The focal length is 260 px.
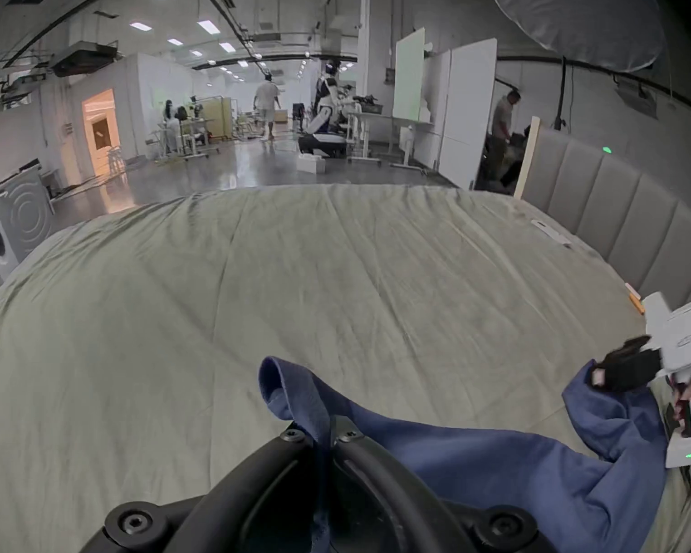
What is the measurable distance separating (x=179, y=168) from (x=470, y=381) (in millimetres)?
4928

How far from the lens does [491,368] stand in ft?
0.851

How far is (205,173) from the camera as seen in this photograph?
10.471ft

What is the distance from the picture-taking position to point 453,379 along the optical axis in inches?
9.65

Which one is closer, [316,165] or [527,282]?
[527,282]

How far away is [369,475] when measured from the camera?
0.062m

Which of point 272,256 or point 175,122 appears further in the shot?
point 175,122

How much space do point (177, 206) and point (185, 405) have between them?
62.4 centimetres

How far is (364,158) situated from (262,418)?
147.66 inches

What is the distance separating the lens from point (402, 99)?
10.998 feet

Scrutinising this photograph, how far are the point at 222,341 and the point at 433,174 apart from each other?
11.966ft

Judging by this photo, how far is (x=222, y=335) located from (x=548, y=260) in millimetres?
695

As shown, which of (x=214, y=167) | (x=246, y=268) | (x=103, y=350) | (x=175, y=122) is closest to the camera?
(x=103, y=350)

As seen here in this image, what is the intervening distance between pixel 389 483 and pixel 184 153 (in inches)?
239.02

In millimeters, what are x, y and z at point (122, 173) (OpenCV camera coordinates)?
(-4738, -2440, 3952)

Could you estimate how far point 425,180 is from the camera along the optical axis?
119.62 inches

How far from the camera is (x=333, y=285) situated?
14.02 inches

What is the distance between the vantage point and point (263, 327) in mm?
281

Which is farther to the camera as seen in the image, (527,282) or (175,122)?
(175,122)

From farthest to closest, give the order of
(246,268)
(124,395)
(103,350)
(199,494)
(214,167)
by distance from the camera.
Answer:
(214,167) > (246,268) > (103,350) > (124,395) > (199,494)

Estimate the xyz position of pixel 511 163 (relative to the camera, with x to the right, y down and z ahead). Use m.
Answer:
(2.515, -1.757, 3.207)

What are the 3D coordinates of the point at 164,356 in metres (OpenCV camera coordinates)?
(-0.200, 0.085, 0.229)

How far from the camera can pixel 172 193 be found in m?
2.537
